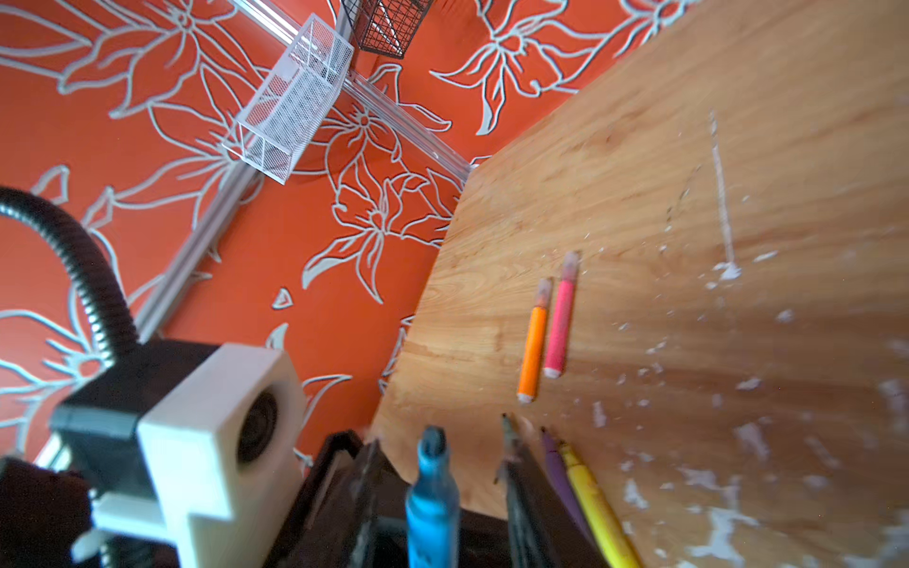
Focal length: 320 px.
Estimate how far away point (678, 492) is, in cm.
20.0
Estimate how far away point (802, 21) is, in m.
0.27
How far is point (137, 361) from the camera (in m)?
0.09
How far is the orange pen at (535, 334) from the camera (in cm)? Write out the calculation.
True size ≈ 13.6 cm
Edges: (525, 403), (544, 279)
Size in the image = sqrt((544 - 525)^2 + (403 - 279)^2) = 125 px
Distance from the camera = focal length * true size / size in the image = 320 * 13.6 / 125 = 34.8 cm
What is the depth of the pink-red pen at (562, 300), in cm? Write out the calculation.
True size ≈ 13.7 cm
Edges: (552, 378), (570, 251)
Size in the image = sqrt((570 - 552)^2 + (378 - 251)^2) = 128 px
Distance from the camera = focal length * true size / size in the image = 320 * 13.7 / 128 = 34.2 cm
